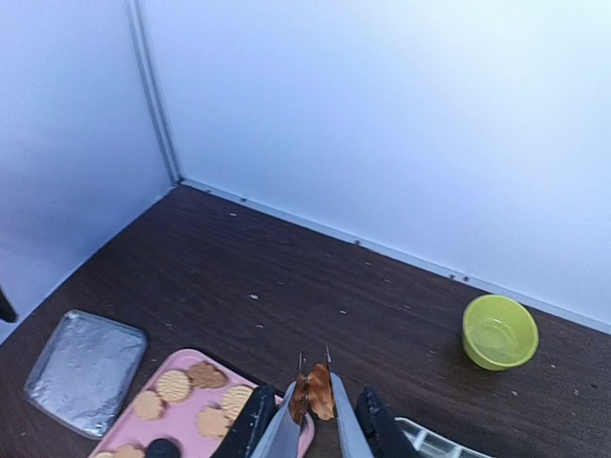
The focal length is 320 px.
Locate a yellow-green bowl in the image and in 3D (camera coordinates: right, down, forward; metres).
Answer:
(499, 331), at (0.276, 0.153, 0.400)

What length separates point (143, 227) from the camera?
2.049 ft

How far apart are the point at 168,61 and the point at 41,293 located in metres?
0.55

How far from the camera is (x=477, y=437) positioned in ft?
1.00

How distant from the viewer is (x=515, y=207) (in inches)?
15.79

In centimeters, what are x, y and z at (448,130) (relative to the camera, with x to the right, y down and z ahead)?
(18.5, -12.9, 39.5)

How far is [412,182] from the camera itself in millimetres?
473

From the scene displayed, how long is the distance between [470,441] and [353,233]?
15.94 inches

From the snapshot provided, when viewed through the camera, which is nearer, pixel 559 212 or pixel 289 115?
pixel 559 212

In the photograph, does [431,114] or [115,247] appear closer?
[431,114]

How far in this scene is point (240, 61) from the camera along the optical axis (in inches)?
19.37

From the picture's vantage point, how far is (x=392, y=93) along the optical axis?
404mm

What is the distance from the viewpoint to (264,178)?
25.05 inches

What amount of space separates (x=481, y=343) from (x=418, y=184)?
0.25 metres

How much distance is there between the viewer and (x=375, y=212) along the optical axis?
54.5 centimetres

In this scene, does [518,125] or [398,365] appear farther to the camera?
[398,365]

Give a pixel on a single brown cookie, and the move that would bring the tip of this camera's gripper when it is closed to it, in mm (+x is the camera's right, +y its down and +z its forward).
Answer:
[313,394], offset (-1, -1, 1)

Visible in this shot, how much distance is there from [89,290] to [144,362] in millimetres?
210

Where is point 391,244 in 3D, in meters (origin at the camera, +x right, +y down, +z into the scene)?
(0.146, 0.032, 0.568)
